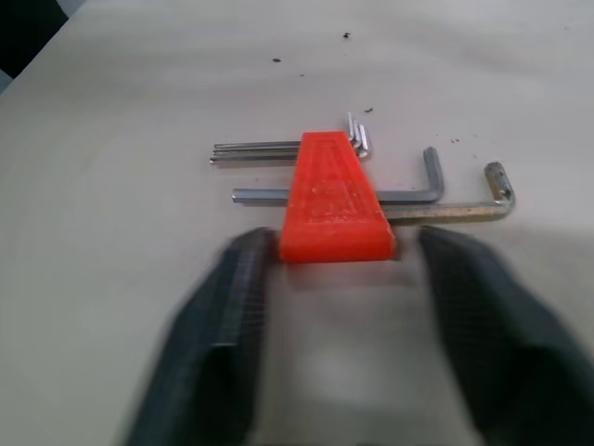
How far away does pixel 292,226 sit from the point where this was shot?
A. 8.9 centimetres B. 13.1 centimetres C. 28.8 centimetres D. 19.5 centimetres
-> A
Straight-line distance, pixel 533,209 to pixel 189,235?
A. 9.7 centimetres B. 15.6 centimetres C. 6.0 centimetres
-> A
Let me know the depth of pixel 533,209.
A. 7.1 centimetres B. 10.3 centimetres C. 4.9 centimetres D. 3.3 centimetres
-> B
Compute the depth of pixel 279,326 in camera coordinates.
A. 9.1 centimetres B. 17.8 centimetres C. 35.2 centimetres
-> A
So how far is pixel 292,226 from pixel 339,339?
A. 3.0 centimetres B. 0.6 centimetres C. 1.4 centimetres
-> A
I want to know how far pixel 324,320 is from the camera.
A. 4.9 centimetres B. 9.2 centimetres
-> B
